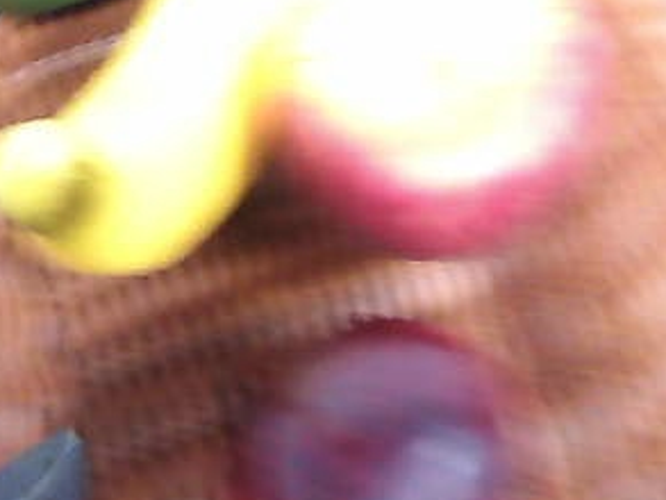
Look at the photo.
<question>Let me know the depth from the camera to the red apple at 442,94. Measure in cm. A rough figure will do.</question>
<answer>20cm</answer>
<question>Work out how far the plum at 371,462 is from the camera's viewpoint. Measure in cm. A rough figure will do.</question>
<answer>19cm</answer>
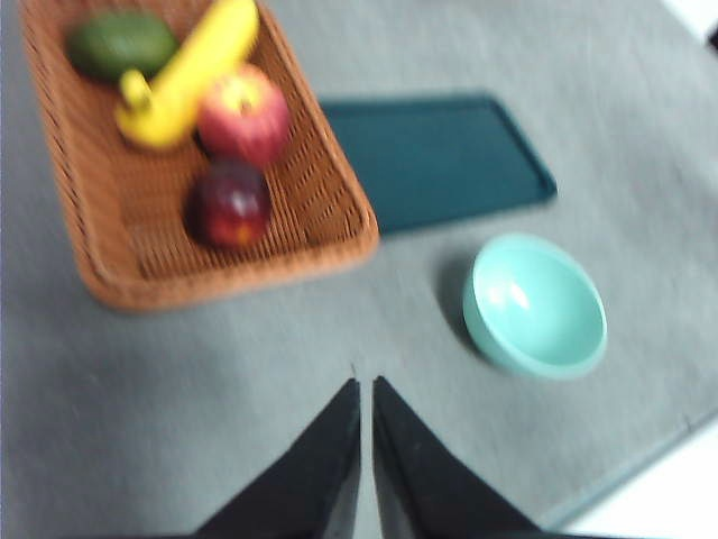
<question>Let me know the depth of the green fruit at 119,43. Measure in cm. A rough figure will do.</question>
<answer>39cm</answer>
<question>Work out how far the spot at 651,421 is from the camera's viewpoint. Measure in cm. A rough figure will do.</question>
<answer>45cm</answer>
